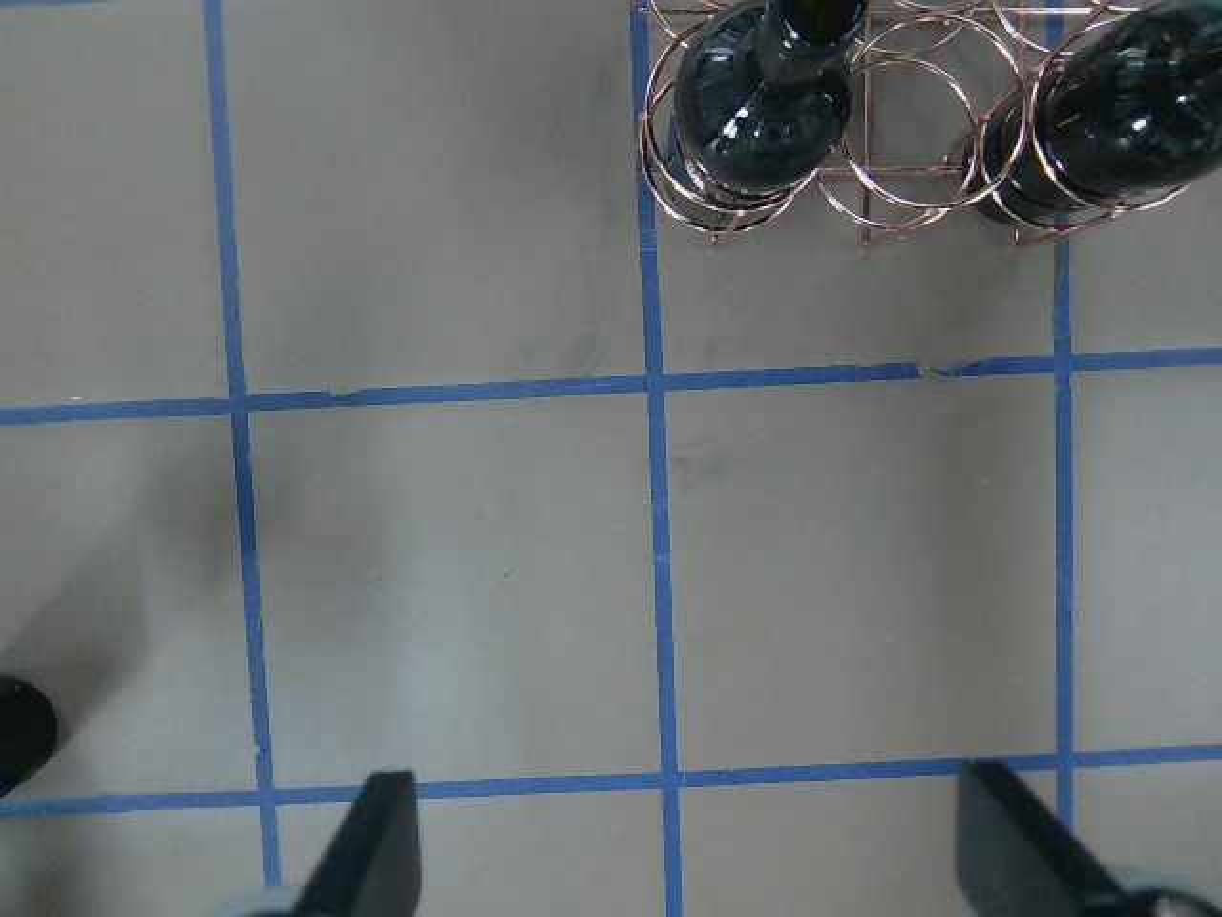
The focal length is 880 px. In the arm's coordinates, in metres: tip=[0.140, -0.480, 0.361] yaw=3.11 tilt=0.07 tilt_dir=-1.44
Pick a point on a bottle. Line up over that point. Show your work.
Bottle: pixel (760, 81)
Where the gripper would land: (646, 545)
Error right in the image ≈ 0.039 m
Error up in the image ≈ 0.188 m
Image right, in the arm's axes = (cos(yaw), sin(yaw)) = (cos(3.11), sin(3.11)) = (-1.000, 0.032)
Image up, in the arm's axes = (-sin(yaw), cos(yaw)) = (-0.032, -1.000)
Move = error right × image right + error up × image up = 0.039 × (-1.000, 0.032) + 0.188 × (-0.032, -1.000) = (-0.045, -0.187) m
New position = tip + move = (0.140, -0.480) + (-0.045, -0.187) = (0.095, -0.667) m
Distance to move = √((-0.045)² + (-0.187)²) = 0.192 m
Already lined up (within 0.02 m)? 0.192 ≥ 0.02, so no
